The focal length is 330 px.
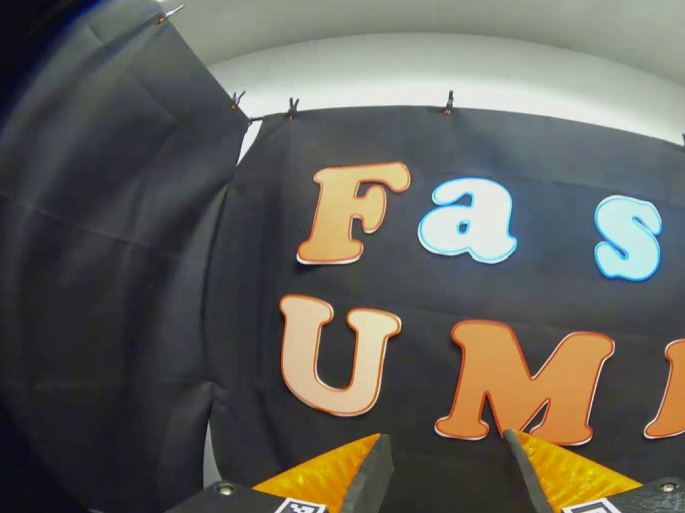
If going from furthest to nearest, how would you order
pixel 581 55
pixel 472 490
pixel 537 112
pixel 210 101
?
pixel 581 55
pixel 210 101
pixel 537 112
pixel 472 490

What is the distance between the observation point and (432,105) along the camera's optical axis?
0.78 meters

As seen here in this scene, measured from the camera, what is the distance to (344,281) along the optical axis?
676 mm

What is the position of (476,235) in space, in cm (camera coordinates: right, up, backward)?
(26.4, 4.9, -58.7)

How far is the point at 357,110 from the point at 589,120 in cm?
66.7

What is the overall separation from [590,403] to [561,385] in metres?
0.09

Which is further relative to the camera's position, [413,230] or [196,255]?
[196,255]

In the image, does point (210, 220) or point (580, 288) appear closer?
point (580, 288)

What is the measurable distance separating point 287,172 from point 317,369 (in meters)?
0.57

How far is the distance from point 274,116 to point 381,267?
0.72 metres

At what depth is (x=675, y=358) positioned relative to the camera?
0.34m

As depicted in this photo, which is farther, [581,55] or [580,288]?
[581,55]

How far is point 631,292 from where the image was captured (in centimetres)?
42.6

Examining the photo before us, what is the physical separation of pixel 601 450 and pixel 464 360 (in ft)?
1.31

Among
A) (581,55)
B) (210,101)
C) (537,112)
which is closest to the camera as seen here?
(537,112)

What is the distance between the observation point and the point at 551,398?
443 mm

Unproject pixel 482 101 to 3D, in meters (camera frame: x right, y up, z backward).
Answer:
(0.354, 0.509, -0.734)

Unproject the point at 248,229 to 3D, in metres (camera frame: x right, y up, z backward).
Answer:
(-0.261, 0.081, -0.838)

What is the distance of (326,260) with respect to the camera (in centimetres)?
71.0

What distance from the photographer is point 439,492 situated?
49.6cm

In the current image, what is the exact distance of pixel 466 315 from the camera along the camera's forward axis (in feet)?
1.81

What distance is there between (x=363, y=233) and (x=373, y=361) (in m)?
0.30

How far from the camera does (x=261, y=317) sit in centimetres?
76.0
